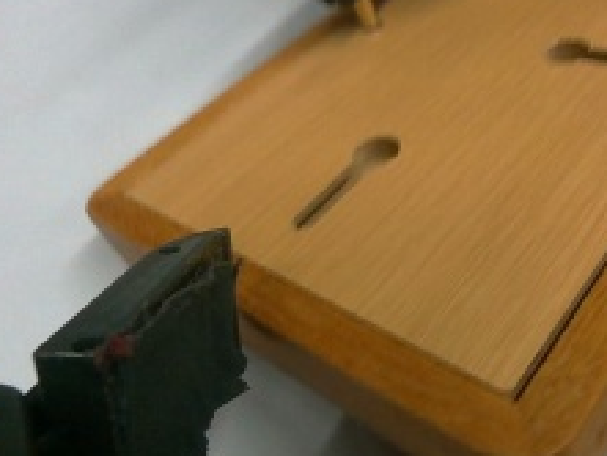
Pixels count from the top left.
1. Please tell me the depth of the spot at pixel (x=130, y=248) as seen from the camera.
Looks like 126 millimetres.
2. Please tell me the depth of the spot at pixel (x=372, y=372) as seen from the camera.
Looks like 83 millimetres.
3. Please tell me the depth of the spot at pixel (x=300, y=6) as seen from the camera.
Looks like 212 millimetres.
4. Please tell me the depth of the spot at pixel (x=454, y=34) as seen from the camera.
Looks like 150 millimetres.
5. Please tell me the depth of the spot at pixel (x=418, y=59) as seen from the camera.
Looks like 146 millimetres.
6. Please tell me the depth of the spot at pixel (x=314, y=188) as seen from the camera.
Looks like 118 millimetres.
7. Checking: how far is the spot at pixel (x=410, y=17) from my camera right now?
Roughly 164 millimetres.
